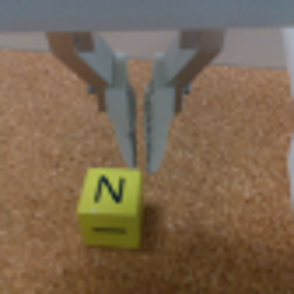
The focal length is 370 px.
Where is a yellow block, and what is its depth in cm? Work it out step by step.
Position in the image: (110, 208)
Opposite edges: (110, 169), (110, 243)
Size in the image = 243 - 169 = 74 px
Real size ≈ 4.4 cm
Depth = focal length * real size / size in the image = 370 * 4.4 / 74 = 22.0 cm
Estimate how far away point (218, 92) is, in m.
0.340
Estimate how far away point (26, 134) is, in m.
0.304
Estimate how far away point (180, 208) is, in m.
0.248
